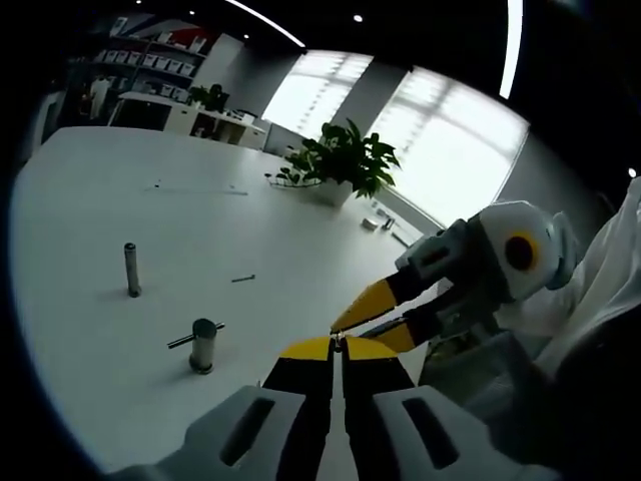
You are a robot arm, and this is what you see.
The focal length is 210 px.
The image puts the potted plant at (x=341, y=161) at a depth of 79.1 cm.
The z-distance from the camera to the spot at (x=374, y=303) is 12.8 cm.
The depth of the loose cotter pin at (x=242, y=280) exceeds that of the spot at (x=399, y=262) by 13.3 cm.
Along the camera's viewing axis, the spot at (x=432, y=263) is 13.9 cm out.
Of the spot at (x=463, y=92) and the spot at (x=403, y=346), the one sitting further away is the spot at (x=463, y=92).
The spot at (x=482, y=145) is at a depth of 184.5 cm.
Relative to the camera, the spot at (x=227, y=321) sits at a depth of 20.9 cm.
